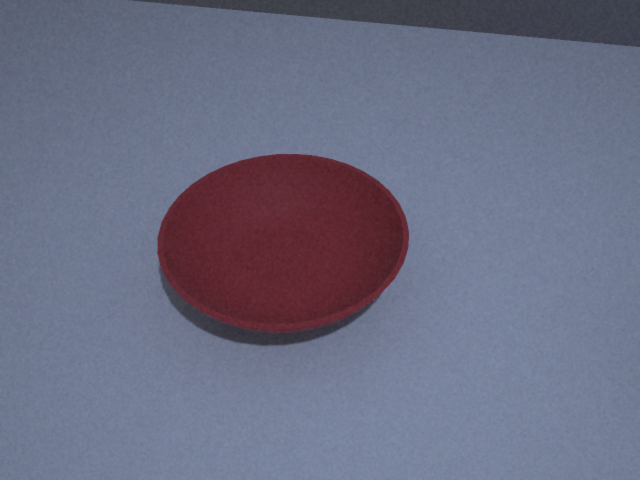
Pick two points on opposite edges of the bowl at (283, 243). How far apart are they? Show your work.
Physical span ~ 12.5 cm
Opposite edges: (157, 243), (408, 243)
Apparent span = 408 - 157 = 251 px
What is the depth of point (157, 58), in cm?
47.8
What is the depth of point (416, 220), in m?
0.326
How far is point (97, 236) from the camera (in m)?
0.317
